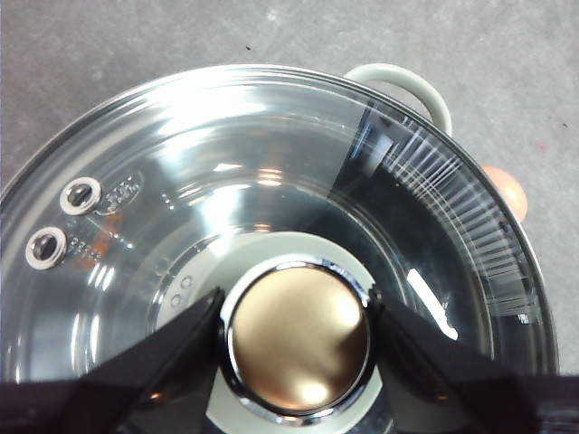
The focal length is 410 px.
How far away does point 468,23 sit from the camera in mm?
395

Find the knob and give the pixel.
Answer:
(297, 338)

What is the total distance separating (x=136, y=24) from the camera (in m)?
0.345

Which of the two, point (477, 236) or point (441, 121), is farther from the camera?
point (441, 121)

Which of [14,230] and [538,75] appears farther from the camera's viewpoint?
[538,75]

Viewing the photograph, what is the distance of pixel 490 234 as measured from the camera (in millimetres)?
187

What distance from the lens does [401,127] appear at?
0.632ft

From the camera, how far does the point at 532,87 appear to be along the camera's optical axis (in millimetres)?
387

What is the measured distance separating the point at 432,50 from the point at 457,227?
0.824 ft

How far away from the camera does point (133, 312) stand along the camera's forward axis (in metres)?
0.190

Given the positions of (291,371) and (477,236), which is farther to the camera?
(477,236)

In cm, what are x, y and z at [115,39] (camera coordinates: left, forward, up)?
(14.9, 34.0, 14.7)

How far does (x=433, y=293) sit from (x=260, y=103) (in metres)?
0.123

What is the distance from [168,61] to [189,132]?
0.187m

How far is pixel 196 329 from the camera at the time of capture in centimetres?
10.3

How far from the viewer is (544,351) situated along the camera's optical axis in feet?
0.563

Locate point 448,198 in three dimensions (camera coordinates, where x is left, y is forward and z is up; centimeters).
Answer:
(-7.1, 19.4, 0.9)

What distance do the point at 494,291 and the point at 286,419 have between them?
12.5cm
